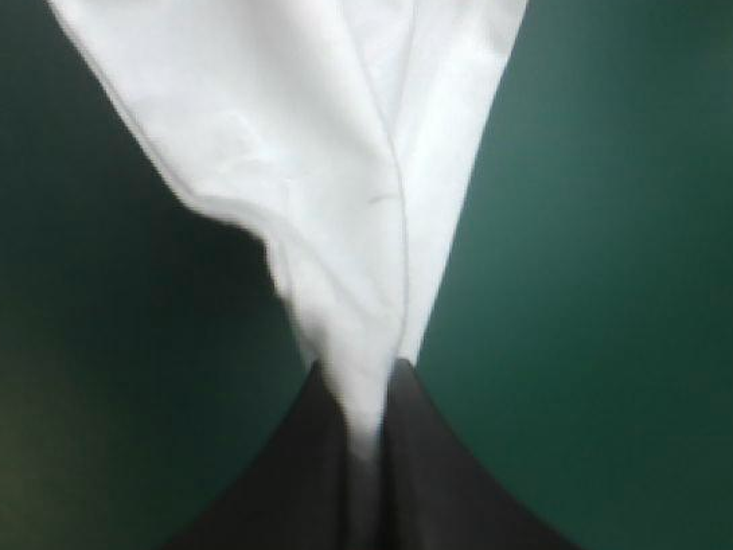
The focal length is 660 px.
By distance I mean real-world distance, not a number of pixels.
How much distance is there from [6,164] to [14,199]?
0.01 metres

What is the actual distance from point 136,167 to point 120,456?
9.6cm

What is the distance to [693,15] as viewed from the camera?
0.24 meters

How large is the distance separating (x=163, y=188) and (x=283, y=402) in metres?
0.08

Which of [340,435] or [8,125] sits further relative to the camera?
[8,125]

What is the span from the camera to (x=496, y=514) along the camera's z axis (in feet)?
0.24

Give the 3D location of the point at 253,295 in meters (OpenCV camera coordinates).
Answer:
(-0.038, 0.007, 0.226)

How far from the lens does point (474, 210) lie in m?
0.23

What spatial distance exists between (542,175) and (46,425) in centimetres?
18.7

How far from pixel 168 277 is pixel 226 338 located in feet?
0.09

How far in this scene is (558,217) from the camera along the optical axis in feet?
0.79

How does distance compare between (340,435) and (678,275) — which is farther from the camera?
(678,275)

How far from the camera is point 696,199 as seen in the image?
251mm

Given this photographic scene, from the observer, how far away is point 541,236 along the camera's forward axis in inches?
9.38

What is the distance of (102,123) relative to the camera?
21.2 cm

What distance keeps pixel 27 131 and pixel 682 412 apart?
24.9cm

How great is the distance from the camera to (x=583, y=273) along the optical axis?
243 millimetres

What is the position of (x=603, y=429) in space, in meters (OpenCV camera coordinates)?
(0.086, 0.056, 0.249)

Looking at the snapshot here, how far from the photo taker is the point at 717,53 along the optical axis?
0.25 meters

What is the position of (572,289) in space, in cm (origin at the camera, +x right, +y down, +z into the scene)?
(7.4, 0.5, 24.2)
